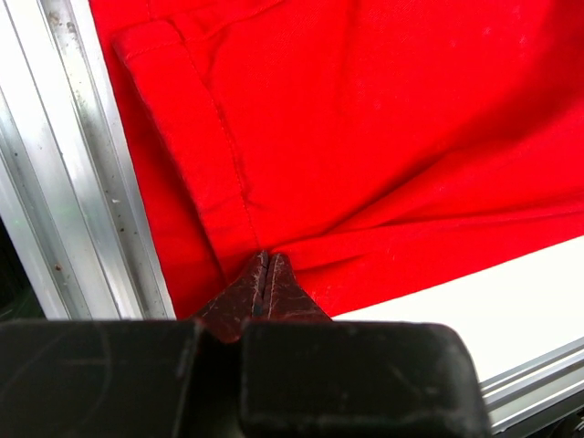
**Checking: how far is point x=176, y=120 from my camera right now?
[a] 0.19 m
[b] 0.13 m
[c] 0.09 m**
[b]

**Checking: how far is point x=512, y=409 from my camera right now?
[a] 0.26 m
[b] 0.41 m**
[a]

**Checking: how far is point x=197, y=134 from my camera right now?
[a] 0.06 m
[b] 0.04 m
[c] 0.14 m
[d] 0.09 m**
[c]

**Checking: how far is point x=152, y=157 from my camera right now?
[a] 0.14 m
[b] 0.25 m**
[a]

**Checking: how far is point x=395, y=316 from my camera right now?
[a] 0.20 m
[b] 0.12 m**
[a]

